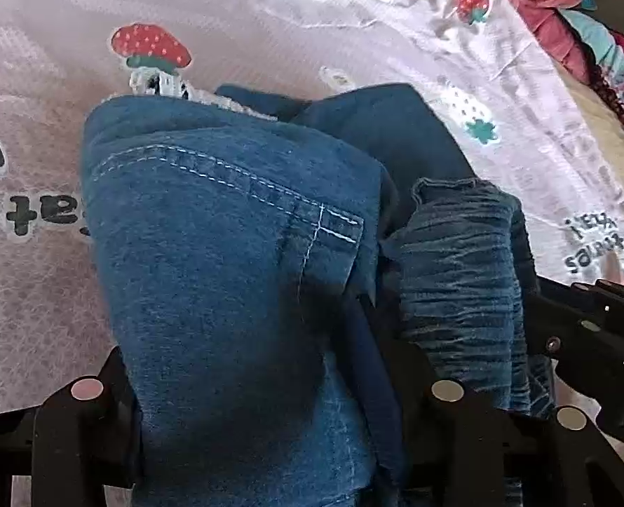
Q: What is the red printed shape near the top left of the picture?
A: A strawberry
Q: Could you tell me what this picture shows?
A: A folded blue denim garment lies on a pale sheet printed with strawberries and lettering, with black gripper parts reaching in at the lower edges.
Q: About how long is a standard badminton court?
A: A standard badminton court is 13.4 metres long.
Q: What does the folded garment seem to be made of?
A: It seems to be made of denim.
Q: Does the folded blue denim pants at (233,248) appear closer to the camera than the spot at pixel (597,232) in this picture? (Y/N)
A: Y
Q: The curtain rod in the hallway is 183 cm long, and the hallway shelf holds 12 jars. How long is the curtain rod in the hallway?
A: 183 cm
